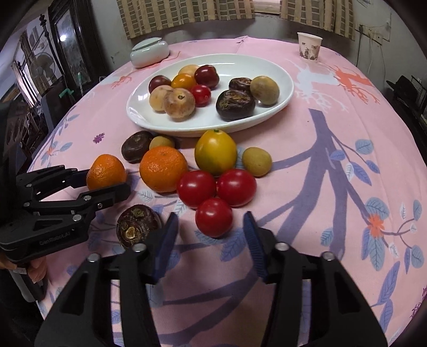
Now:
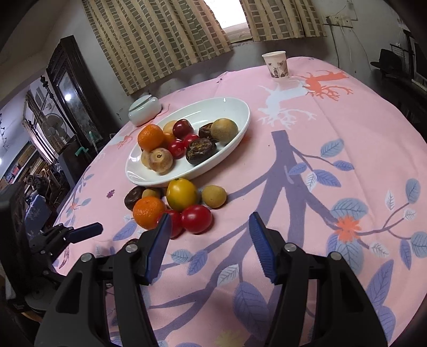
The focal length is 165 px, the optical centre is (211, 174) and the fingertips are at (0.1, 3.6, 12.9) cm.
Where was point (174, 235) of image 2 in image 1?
[203, 206]
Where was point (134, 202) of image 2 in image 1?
[137, 152]
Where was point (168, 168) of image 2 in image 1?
[188, 115]
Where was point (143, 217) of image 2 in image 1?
[159, 175]
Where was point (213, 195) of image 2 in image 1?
[262, 161]
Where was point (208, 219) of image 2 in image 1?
[253, 189]
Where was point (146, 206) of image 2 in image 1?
[164, 160]
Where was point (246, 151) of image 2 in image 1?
[285, 119]
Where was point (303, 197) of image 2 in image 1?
[344, 185]
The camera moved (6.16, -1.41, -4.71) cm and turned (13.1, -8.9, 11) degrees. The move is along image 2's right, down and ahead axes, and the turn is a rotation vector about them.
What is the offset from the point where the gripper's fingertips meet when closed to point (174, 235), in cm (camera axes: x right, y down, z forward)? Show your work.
Same point in image 1: (203, 206)
Lens distortion: small
With the camera's turn undone = (203, 206) rotated by (-13.1, 8.9, -11) degrees = (240, 246)
Disparity in x = 240 − 174 = 66 px
Pixels from centre = 240 − 211 = 29 px
Depth = (focal length × move right − pixels from centre × move ahead) / disparity = (165 × 6.16 − 29 × (-4.71)) / 66 = (1016.4 − (-136.59)) / 66 = 1152.99 / 66 = 17.5 cm
Right of the camera ≈ -4.3 cm
Down from the camera ≈ 7.0 cm
Offset = (right, down, depth) − fingertips = (-4.3, 7.0, 17.5) − (0.1, 3.6, 12.9) = (-4.4, 3.4, 4.6) cm
Between the fingers? no
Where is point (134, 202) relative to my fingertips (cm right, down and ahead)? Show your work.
Same point in image 1: (137, 152)
Lens distortion: too large to triangulate
Depth by eye ≈ 22.8 cm
Right of the camera ≈ -11.8 cm
Down from the camera ≈ 4.3 cm
Offset = (right, down, depth) − fingertips = (-11.8, 4.3, 22.8) − (0.1, 3.6, 12.9) = (-11.9, 0.7, 9.9) cm
Between the fingers? no
